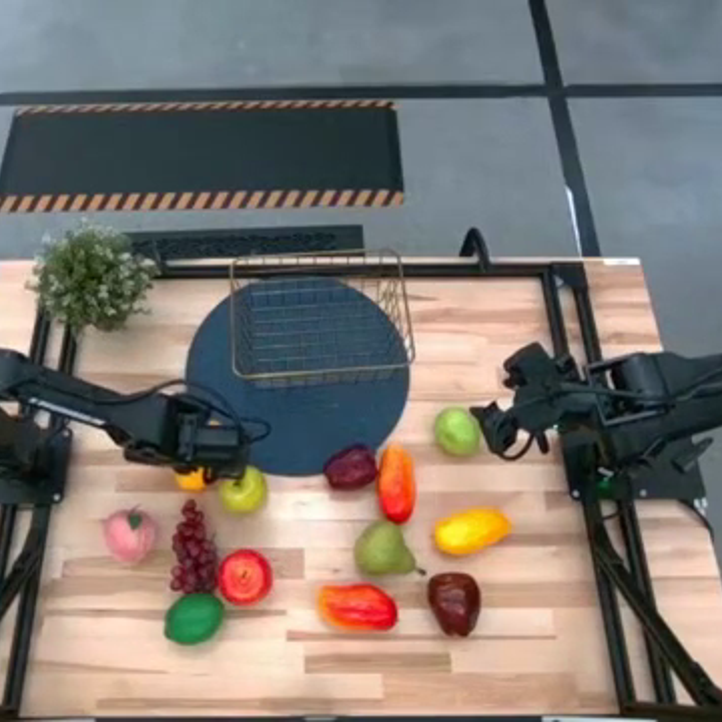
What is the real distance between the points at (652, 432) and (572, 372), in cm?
13.7
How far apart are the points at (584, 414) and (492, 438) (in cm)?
12.7
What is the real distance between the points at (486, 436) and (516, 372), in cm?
9.3
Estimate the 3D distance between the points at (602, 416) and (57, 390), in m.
0.611
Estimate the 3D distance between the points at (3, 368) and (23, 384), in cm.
2.6
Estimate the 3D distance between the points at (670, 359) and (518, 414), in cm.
19.7
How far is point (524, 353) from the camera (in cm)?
81.9
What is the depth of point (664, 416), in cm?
70.4
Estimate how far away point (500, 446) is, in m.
0.825
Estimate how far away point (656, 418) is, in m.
0.706
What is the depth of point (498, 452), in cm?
82.9
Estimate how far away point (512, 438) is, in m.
0.833
